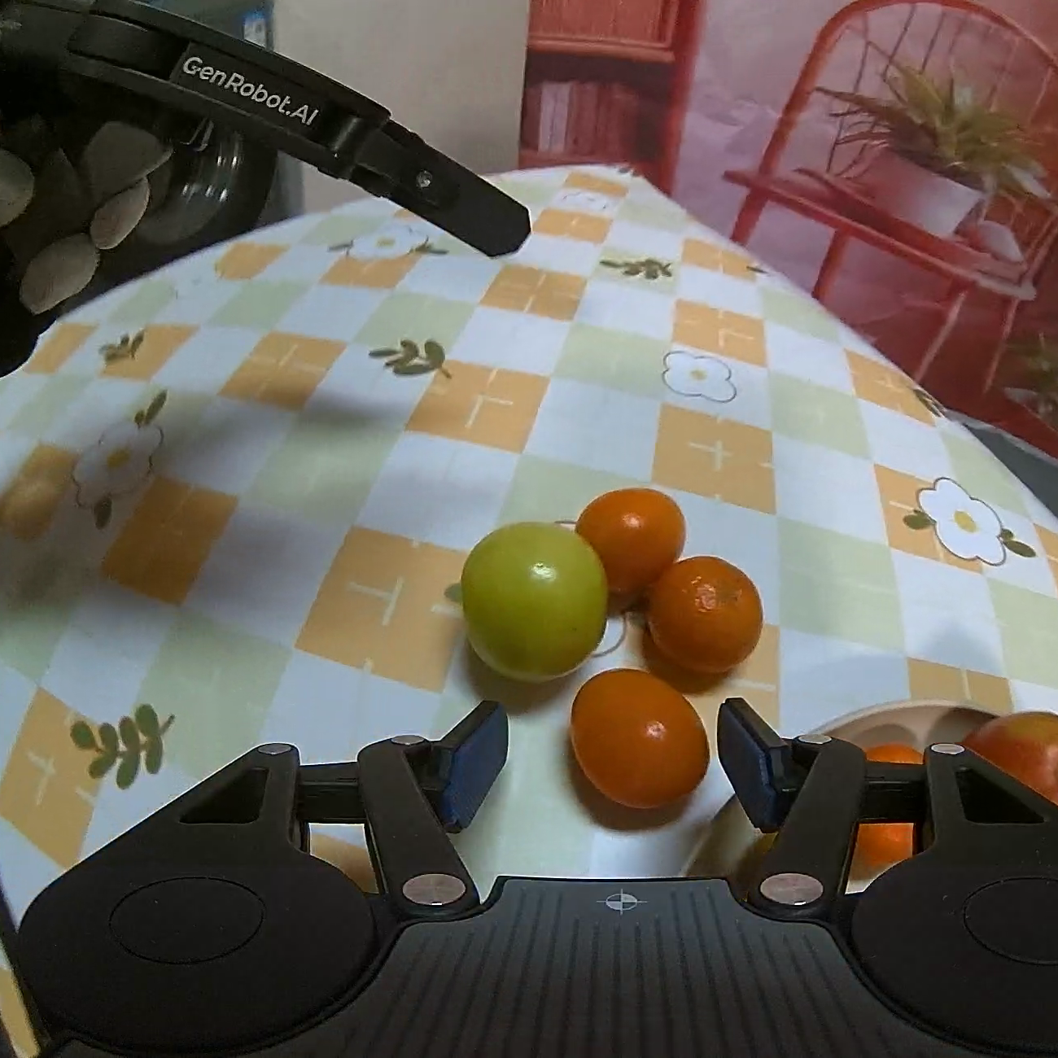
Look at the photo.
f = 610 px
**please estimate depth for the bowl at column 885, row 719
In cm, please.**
17.4 centimetres

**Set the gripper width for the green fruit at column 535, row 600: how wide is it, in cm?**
4.3 centimetres

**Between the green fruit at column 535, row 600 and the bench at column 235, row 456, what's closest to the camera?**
The green fruit

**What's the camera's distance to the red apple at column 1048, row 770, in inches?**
5.2 inches

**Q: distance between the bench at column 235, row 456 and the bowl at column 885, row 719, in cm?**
27.9 centimetres

